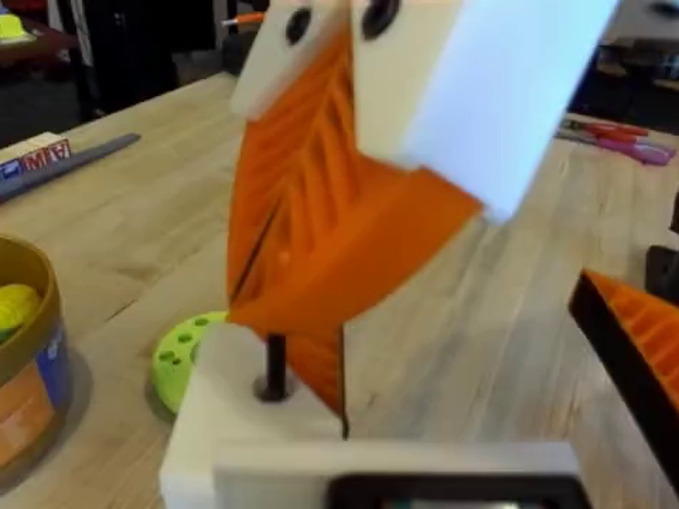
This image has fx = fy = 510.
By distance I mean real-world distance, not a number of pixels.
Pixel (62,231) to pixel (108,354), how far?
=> Measured point to point, pixel (62,231) and pixel (108,354) are 7.1 inches apart.
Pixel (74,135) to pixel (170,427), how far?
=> Measured point to point, pixel (74,135) and pixel (170,427) are 19.3 inches apart.
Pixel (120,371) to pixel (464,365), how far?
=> Measured point to point, pixel (120,371) and pixel (464,365) are 9.8 inches apart.
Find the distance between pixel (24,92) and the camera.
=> From the lens, pixel (24,92) is about 116.3 inches away.
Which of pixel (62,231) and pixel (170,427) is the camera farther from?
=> For pixel (62,231) versus pixel (170,427), the deeper object is pixel (62,231).
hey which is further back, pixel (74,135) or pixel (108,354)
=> Between pixel (74,135) and pixel (108,354), the one lying at greater depth is pixel (74,135).
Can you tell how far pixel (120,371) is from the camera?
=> The depth of pixel (120,371) is 14.2 inches.
